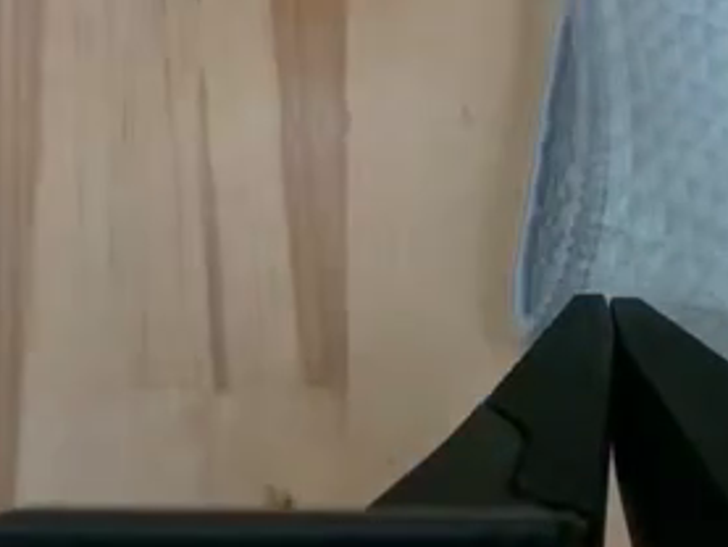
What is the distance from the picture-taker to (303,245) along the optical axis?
12.8cm

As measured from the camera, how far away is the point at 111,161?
123 mm

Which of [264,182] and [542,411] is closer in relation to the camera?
[542,411]

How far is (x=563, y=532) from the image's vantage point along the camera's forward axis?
1.41 inches

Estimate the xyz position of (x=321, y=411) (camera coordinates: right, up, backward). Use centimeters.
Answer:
(-0.5, -1.9, -12.5)

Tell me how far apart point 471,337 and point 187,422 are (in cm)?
4.2

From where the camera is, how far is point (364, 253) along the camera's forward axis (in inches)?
5.11

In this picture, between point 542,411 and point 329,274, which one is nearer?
point 542,411

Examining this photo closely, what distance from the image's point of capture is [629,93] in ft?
0.461

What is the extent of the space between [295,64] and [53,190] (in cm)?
3.7

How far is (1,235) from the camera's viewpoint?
11.9 centimetres

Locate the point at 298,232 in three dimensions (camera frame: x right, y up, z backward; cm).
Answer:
(-0.9, 0.6, -12.8)

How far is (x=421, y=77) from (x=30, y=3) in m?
0.055

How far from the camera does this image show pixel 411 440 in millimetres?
128

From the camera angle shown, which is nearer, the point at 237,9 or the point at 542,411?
the point at 542,411

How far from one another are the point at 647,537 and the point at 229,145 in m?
0.078

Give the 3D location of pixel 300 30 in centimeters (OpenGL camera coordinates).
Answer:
(-0.9, 3.7, -13.2)

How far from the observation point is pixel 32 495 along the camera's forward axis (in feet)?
0.382

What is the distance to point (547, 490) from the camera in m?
0.061

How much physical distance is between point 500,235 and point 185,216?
0.047m

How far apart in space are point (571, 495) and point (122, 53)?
93 mm
